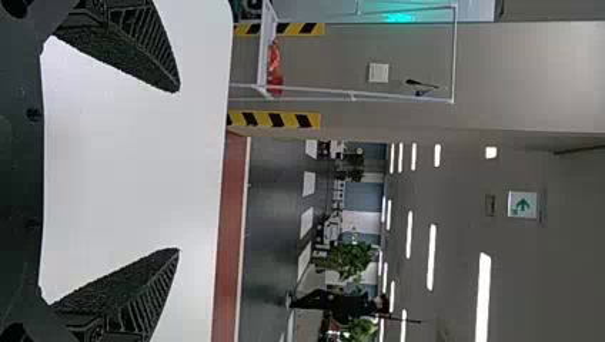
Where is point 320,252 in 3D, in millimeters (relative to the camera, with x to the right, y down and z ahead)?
(534, 2511, 9305)

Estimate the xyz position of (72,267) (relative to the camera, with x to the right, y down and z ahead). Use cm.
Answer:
(-20.1, 8.5, 26.6)

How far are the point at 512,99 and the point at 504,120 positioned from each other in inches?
5.51

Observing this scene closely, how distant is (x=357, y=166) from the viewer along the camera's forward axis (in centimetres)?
1253.4

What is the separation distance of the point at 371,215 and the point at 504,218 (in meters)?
9.379

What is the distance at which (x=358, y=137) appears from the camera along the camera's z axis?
254.1 cm

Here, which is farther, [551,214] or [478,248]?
[478,248]

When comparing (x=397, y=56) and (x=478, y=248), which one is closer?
(x=397, y=56)

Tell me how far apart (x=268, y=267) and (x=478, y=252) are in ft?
9.015

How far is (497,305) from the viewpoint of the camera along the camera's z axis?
335.2 centimetres

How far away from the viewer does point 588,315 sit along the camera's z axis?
2.109 m

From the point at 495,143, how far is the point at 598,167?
63.4 cm

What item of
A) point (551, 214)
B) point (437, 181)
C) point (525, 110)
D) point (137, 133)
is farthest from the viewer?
point (437, 181)

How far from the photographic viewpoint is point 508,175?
3.297 meters

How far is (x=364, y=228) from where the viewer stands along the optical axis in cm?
1261.5

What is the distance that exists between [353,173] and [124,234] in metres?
12.553

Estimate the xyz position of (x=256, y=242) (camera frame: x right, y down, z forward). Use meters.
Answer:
(-0.537, 0.849, 3.573)

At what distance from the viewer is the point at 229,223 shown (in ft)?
8.899

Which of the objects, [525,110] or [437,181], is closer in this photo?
[525,110]

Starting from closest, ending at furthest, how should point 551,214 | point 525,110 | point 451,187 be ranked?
1. point 525,110
2. point 551,214
3. point 451,187

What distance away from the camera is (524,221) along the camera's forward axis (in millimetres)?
2946

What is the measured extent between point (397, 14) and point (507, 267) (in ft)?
9.222

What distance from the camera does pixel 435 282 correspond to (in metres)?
5.774
